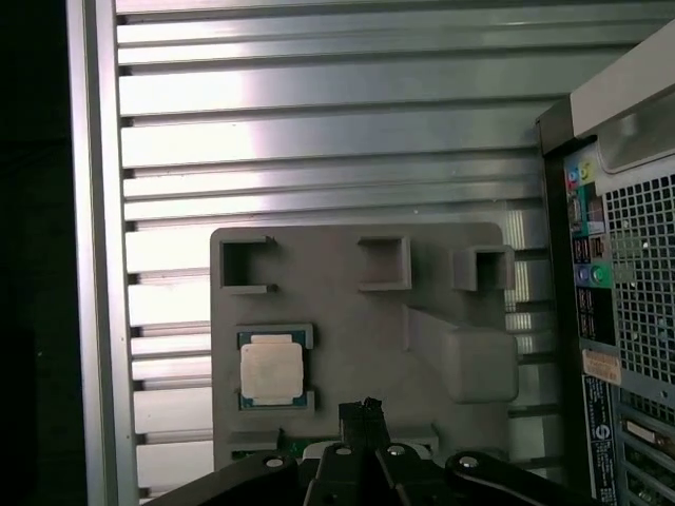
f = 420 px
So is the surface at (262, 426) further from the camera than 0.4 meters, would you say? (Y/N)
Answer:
N
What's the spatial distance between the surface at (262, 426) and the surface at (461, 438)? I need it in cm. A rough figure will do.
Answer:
about 15 centimeters
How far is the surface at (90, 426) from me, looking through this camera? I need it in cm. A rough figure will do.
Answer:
about 31 centimeters
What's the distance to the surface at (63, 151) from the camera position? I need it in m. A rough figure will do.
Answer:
about 1.13 meters
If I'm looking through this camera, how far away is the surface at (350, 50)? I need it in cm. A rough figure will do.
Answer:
about 32 centimeters
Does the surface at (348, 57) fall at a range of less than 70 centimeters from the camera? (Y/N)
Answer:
Y
